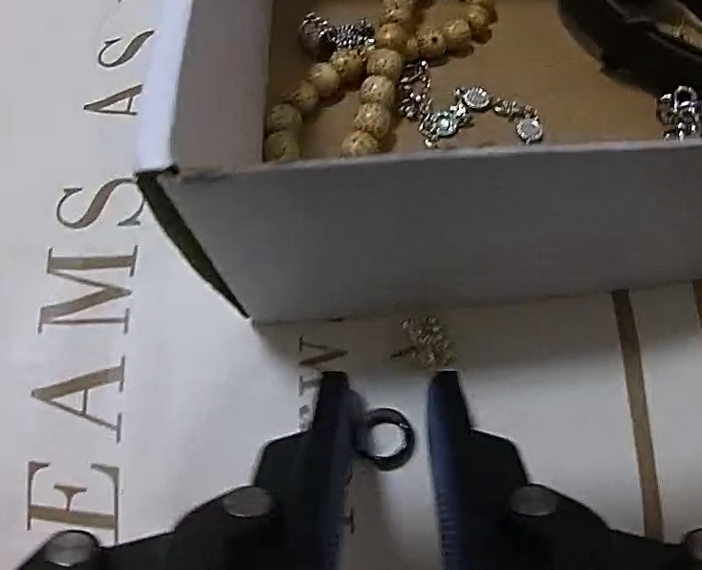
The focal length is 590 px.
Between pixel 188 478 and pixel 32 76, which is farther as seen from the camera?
pixel 32 76

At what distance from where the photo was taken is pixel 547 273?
11.8cm

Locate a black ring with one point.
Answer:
(385, 435)

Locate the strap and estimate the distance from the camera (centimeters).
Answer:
(668,17), 16.7 centimeters

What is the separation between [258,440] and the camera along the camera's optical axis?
0.13m

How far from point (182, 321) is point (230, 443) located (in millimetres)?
32

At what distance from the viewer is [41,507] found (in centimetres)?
12.4

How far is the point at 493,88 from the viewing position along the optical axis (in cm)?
15.8

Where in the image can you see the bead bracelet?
(381, 55)

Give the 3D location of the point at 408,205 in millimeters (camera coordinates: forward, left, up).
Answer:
(84, -8, 11)

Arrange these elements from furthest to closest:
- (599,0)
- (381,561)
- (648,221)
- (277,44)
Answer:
(277,44) > (599,0) > (381,561) > (648,221)

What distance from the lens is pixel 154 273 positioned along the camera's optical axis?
145 millimetres

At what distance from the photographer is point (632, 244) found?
106mm

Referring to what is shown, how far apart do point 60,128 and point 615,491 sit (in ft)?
0.61

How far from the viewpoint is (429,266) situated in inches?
4.28

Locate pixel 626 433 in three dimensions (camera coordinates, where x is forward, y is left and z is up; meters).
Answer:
(0.125, -0.064, -0.036)

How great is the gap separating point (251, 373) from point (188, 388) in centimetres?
1.6

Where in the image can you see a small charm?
(427,342)

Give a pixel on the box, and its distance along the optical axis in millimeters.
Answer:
(572, 208), 89 millimeters

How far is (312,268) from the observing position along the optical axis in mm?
106

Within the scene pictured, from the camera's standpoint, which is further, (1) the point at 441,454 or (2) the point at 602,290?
(2) the point at 602,290

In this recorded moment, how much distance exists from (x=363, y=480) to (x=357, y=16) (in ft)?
0.44
